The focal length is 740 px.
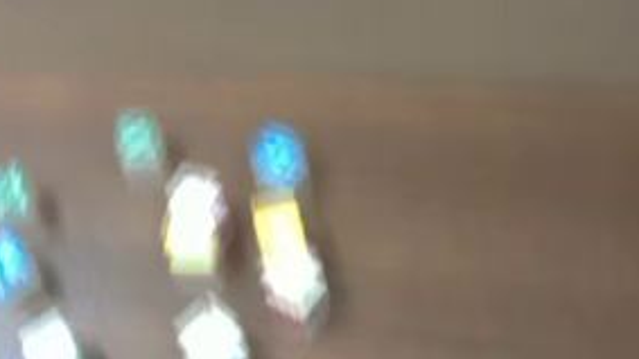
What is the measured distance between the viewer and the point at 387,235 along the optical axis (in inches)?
20.28

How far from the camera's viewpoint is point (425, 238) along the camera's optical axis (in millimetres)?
511

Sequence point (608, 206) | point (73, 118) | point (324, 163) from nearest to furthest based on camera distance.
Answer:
1. point (608, 206)
2. point (324, 163)
3. point (73, 118)

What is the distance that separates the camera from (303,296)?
1.502 feet

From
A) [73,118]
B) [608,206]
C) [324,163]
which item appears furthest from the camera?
[73,118]

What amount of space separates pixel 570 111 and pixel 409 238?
168 millimetres

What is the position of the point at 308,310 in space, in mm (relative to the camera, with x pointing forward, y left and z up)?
(470, 8, -84)

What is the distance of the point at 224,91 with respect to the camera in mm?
632

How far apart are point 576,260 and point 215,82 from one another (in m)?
0.329

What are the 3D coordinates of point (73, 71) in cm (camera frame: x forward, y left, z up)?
(66.7, 23.1, 10.1)

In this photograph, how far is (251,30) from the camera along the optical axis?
600 millimetres

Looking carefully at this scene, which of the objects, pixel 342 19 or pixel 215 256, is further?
pixel 342 19

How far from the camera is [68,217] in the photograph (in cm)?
55.5

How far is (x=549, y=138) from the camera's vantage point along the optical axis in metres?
0.559

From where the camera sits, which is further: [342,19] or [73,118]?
[73,118]

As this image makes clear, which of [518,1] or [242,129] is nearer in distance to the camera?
[518,1]

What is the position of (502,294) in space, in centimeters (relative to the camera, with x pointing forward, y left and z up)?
(47.7, -11.5, -7.3)

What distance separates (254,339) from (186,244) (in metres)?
0.079

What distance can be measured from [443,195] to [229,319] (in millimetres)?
176

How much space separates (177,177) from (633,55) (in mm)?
355

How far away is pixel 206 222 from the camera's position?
0.499m

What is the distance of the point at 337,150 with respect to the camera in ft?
1.881

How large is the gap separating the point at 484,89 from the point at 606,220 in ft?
0.486
